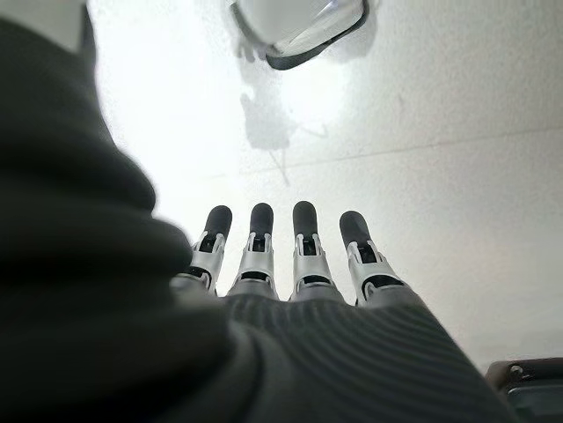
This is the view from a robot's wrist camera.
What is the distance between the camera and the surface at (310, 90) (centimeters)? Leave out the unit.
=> 47.3
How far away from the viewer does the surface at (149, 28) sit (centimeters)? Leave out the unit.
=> 45.0
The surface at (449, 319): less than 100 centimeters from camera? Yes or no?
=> yes
